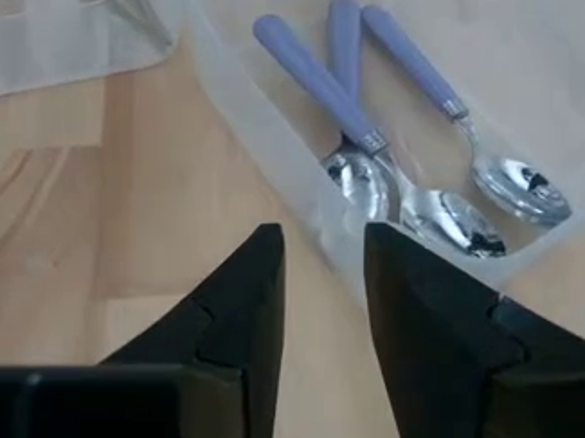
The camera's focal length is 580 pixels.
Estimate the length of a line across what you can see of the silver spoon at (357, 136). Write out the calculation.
True size ~ 15.9 cm
Opposite edges: (254, 35), (480, 257)
Size in the image = sqrt((480 - 254)**2 + (257 - 35)**2) = 317 px
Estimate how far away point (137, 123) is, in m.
0.296
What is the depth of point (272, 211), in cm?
27.0
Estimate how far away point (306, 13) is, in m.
0.358
